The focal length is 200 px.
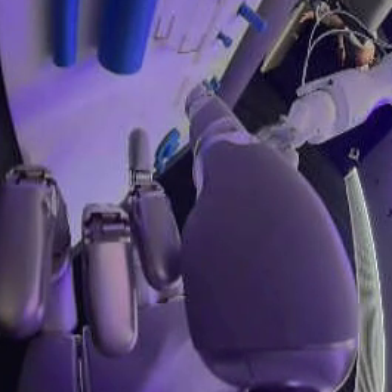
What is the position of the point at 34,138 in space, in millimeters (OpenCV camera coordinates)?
(-118, -33, 114)

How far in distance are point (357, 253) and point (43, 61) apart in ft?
9.545

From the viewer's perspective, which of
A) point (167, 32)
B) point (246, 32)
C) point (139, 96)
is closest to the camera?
point (167, 32)

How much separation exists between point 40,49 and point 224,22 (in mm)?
233

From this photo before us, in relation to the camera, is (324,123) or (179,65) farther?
(324,123)

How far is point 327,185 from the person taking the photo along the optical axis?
2.338 metres

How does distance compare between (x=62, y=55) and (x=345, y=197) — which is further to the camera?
(x=345, y=197)

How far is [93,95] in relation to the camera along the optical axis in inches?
5.67

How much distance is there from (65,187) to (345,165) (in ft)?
11.936

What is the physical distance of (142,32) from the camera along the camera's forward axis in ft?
0.338

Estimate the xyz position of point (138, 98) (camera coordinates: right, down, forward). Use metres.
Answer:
(-0.063, -0.087, 0.203)

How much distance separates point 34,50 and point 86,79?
5.0 centimetres

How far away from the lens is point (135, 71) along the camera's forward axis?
0.404 feet

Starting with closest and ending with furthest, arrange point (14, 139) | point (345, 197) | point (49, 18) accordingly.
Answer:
point (49, 18) < point (14, 139) < point (345, 197)

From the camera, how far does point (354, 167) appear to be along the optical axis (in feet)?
8.749

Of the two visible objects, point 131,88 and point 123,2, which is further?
point 131,88

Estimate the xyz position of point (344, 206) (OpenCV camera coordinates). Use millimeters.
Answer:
(2083, 138, 2372)

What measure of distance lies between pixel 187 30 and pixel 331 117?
351 mm

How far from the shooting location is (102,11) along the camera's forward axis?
0.098 meters

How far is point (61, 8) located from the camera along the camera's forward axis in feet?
0.207

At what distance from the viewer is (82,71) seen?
0.117m

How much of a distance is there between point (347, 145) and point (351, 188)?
1.770ft

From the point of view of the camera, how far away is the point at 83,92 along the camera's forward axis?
13.2 cm
